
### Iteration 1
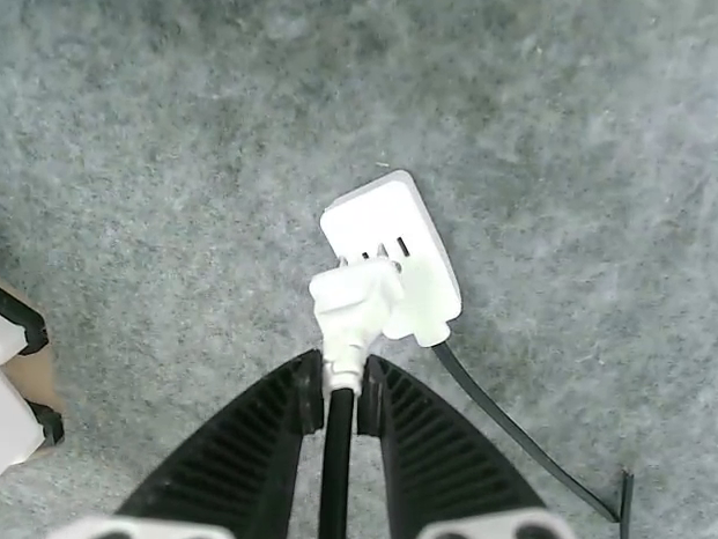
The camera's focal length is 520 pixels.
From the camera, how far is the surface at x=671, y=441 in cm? 21.2 cm
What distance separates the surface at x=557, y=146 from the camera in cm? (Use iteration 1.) 16.0 cm

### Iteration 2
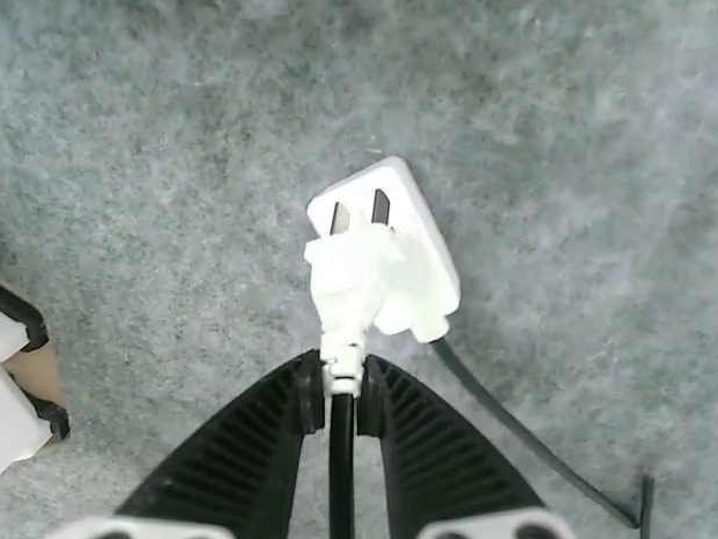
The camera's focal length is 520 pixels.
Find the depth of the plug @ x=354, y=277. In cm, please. 11.9 cm

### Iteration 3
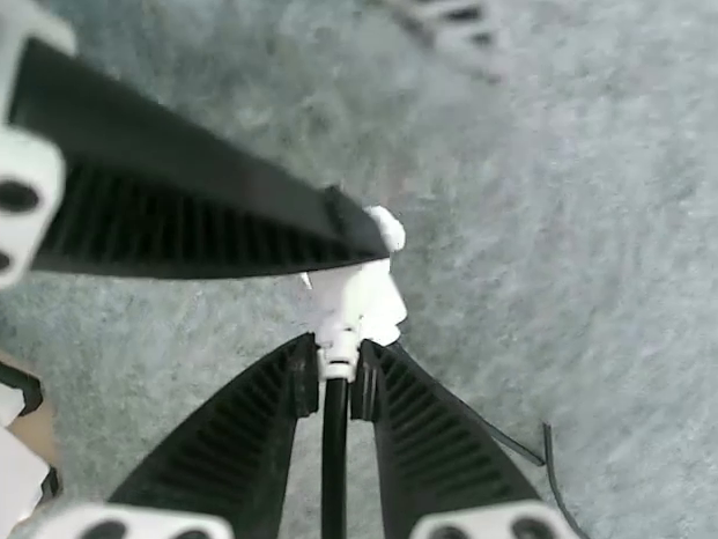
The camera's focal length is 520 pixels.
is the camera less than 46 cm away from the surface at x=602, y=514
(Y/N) Y
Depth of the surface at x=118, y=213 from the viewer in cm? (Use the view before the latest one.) 18.6 cm
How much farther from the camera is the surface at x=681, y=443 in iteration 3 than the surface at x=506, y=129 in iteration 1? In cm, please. 13.1 cm
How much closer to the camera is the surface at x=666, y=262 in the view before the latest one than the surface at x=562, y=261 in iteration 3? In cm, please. 7.3 cm
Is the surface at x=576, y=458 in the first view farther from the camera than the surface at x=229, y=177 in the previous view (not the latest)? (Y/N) Y
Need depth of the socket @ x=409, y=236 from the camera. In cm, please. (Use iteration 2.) 15.0 cm
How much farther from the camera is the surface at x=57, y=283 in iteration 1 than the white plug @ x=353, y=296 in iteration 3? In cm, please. 8.6 cm
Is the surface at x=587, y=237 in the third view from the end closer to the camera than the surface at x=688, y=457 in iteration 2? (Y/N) Y
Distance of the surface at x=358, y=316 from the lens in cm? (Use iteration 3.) 12.1 cm
